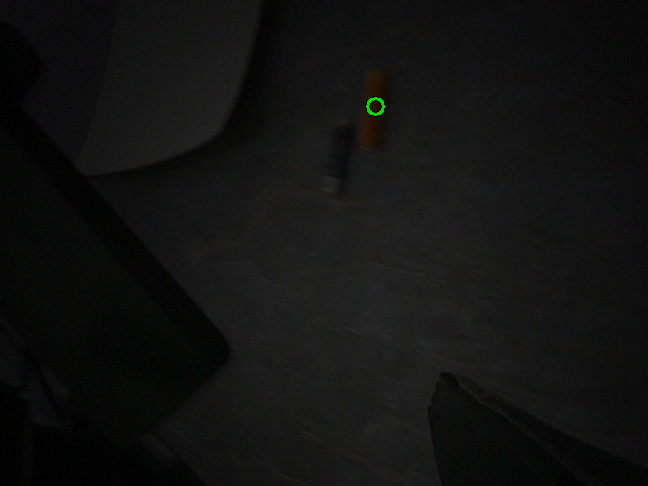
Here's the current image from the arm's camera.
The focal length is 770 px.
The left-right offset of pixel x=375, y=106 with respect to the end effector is 8.4 cm right.
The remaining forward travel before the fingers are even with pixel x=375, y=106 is 24.9 cm.
